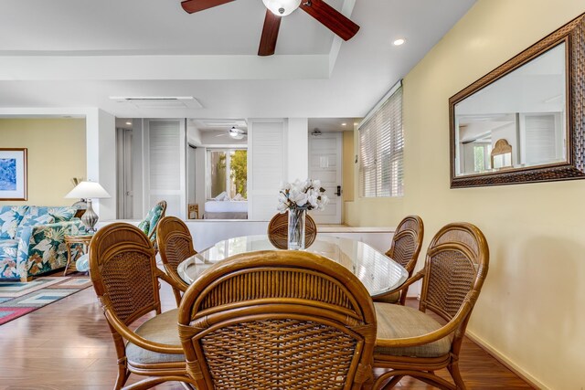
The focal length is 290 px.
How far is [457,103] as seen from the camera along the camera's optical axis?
7.29 feet

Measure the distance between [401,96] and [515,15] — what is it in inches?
67.7

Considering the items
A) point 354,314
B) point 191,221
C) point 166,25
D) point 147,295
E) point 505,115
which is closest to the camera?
point 354,314

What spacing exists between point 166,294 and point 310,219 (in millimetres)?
1750

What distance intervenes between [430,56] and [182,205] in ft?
16.1

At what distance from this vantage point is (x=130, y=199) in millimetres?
6516

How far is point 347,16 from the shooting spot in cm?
219

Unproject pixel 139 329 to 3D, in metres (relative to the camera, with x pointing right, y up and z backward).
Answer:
(-0.68, -0.59, -1.29)

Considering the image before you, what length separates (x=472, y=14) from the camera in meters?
2.06

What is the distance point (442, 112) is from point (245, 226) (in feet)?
8.56

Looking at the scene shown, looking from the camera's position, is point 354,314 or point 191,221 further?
point 191,221

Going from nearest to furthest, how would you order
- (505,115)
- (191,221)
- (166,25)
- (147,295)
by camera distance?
(147,295) → (505,115) → (166,25) → (191,221)

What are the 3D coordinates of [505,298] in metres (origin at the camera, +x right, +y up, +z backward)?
(1.31, -0.64, -1.80)

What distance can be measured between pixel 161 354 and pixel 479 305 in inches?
81.8

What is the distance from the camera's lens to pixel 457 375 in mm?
1154

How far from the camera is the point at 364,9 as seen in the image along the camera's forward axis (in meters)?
2.05

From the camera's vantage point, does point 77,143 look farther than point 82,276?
Yes

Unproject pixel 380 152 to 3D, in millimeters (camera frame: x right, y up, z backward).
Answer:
(1320, 629, -4359)

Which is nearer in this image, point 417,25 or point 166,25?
point 417,25

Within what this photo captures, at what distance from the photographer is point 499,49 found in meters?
1.81

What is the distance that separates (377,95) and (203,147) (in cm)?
530

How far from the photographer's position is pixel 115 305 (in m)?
1.15

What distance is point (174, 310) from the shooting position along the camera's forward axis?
1454 millimetres
